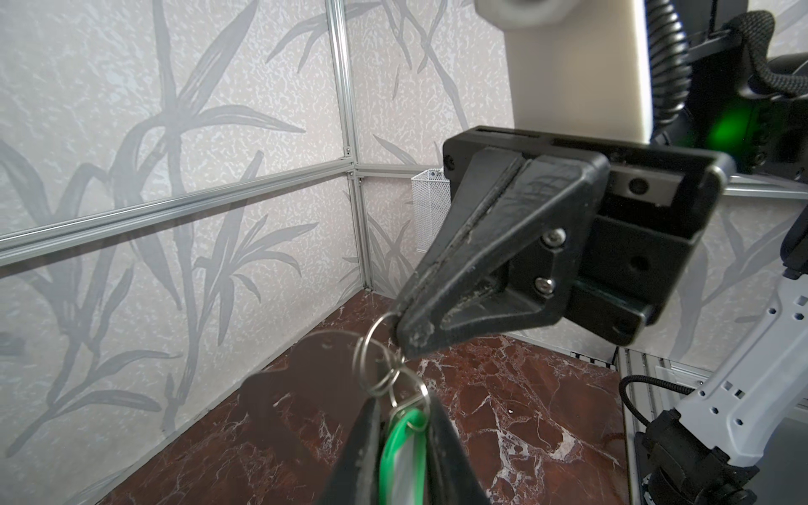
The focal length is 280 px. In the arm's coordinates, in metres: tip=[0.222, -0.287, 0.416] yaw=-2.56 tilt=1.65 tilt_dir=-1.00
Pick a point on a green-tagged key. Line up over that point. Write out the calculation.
Green-tagged key: at (400, 446)
Going straight down, the gripper lands: below the image
Error right in the image ≈ 0.001 m
Error up in the image ≈ -0.014 m (as if seen from straight overhead; perspective puts the point's pixel above the landing spot)
Image right, in the arm's axes = (cos(yaw), sin(yaw)) = (cos(-2.56), sin(-2.56)) = (-0.836, -0.549)
Image up, in the arm's axes = (-sin(yaw), cos(yaw)) = (0.549, -0.836)
Move = error right * image right + error up * image up = 0.001 * (-0.836, -0.549) + (-0.014) * (0.549, -0.836) = (-0.009, 0.011) m
New position = tip + move = (0.222, -0.287) + (-0.009, 0.011) = (0.213, -0.276) m
Distance to move = sqrt((-0.009)^2 + 0.011^2) = 0.014 m
Lined up before moving (within 0.02 m)? 0.014 < 0.02, so yes
